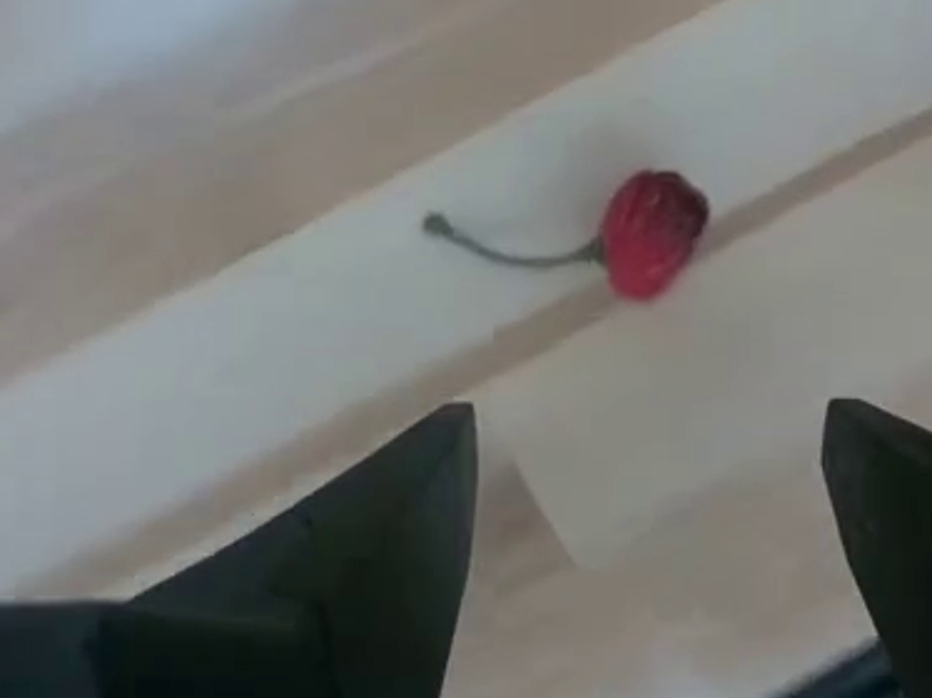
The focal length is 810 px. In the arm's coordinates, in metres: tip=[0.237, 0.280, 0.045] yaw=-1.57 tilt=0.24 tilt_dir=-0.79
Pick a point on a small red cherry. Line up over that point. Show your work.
Small red cherry: pixel (646, 233)
Where the gripper would land: (581, 331)
Gap right in the picture ≈ 0.010 m
Gap up in the picture ≈ 0.021 m
Picture right, in the arm's axes = (cos(yaw), sin(yaw)) = (cos(-1.57), sin(-1.57)) = (0.001, -1.000)
Picture up, in the arm's axes = (-sin(yaw), cos(yaw)) = (1.000, 0.001)
Move = gap right × picture right + gap up × picture up = 0.010 × (0.001, -1.000) + 0.021 × (1.000, 0.001) = (0.021, -0.010) m
Goal = tip + move = (0.237, 0.280) + (0.021, -0.010) = (0.258, 0.270) m
Distance to move = √(0.021² + (-0.010)²) = 0.023 m
Lined up to begin with (within 0.02 m)? 0.023 ≥ 0.02, so no
